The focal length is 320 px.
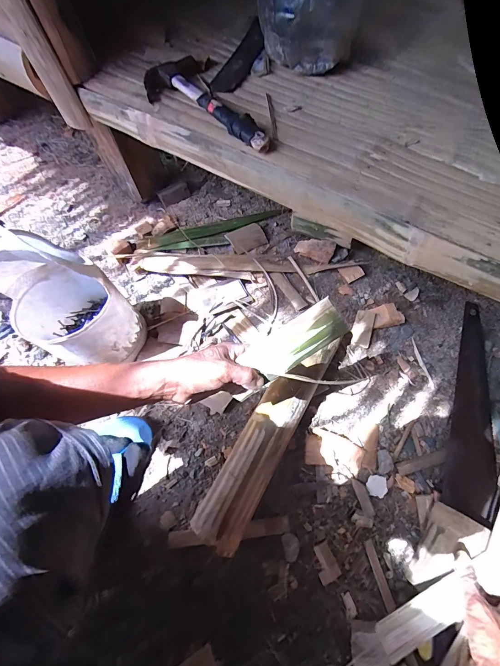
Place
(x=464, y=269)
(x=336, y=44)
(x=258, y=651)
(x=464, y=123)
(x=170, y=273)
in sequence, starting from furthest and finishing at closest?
(x=170, y=273) → (x=336, y=44) → (x=464, y=123) → (x=258, y=651) → (x=464, y=269)

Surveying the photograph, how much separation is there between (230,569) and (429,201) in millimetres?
579

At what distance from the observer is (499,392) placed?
57.5 centimetres

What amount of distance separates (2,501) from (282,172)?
0.442 metres

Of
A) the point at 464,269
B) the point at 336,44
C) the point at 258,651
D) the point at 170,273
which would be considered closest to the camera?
the point at 464,269

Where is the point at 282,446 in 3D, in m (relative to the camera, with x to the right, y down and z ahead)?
(0.052, 0.176, 0.490)

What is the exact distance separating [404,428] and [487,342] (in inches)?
10.80

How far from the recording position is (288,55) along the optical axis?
551mm

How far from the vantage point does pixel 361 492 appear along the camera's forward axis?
0.493m

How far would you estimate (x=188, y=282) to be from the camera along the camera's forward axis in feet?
2.438

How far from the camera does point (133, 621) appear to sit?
46.1 cm

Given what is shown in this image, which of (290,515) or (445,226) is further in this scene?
(290,515)

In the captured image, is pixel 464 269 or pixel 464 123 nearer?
pixel 464 269

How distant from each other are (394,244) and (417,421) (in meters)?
0.334

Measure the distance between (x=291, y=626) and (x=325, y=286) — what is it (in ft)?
1.969

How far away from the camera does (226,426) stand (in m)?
0.582

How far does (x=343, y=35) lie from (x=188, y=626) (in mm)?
955

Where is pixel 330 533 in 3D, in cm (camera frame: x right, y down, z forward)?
(12.5, 30.8, 47.7)

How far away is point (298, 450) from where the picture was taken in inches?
21.41

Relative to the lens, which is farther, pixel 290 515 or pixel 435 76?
pixel 435 76

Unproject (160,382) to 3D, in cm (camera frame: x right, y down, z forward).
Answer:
(-9.8, 5.6, 37.2)

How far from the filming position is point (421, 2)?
0.736 m

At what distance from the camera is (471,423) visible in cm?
52.0
